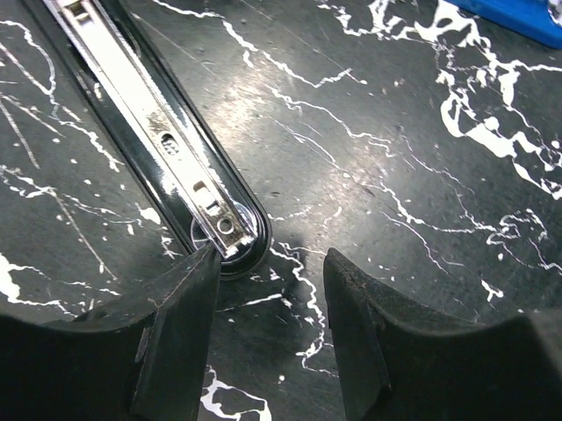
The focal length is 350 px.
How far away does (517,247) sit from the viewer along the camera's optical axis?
19.2 cm

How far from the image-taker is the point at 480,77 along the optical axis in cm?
18.4

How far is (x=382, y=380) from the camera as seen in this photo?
6.8 centimetres

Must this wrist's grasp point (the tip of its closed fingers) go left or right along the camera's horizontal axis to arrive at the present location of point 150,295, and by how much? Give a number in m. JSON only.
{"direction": "left", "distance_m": 0.031}

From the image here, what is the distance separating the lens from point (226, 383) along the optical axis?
16.5 cm

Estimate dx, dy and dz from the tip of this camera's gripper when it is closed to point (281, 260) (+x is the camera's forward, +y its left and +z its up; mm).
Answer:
(19, -5, -5)

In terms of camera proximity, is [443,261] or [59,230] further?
[443,261]

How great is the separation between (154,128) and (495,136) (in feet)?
0.586

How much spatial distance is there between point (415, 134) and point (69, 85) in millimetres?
166

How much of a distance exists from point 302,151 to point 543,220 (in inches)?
5.76

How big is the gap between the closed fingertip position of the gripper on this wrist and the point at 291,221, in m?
0.026

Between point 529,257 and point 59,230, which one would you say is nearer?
point 59,230

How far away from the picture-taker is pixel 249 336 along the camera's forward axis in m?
0.167

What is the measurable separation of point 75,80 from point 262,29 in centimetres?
8.7

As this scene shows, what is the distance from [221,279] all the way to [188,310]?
0.215 ft

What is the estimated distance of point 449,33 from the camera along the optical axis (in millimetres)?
180

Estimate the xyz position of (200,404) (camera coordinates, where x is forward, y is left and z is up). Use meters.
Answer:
(0.164, 0.035, -0.092)

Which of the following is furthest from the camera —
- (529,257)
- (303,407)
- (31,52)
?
(529,257)

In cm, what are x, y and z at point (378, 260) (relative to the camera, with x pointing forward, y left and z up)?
(17.7, -5.3, -2.5)

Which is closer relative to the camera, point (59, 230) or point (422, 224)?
point (59, 230)

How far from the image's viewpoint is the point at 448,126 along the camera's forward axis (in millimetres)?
182

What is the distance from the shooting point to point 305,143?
168 millimetres

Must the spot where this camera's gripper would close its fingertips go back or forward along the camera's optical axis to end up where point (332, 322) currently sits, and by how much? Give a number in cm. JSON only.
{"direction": "back", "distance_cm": 2.1}

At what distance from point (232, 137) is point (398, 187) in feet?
0.289

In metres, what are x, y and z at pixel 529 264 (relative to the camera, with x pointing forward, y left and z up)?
(0.194, -0.145, -0.029)

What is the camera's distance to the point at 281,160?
6.55 inches

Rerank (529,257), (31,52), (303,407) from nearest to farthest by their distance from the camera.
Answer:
(31,52) → (303,407) → (529,257)
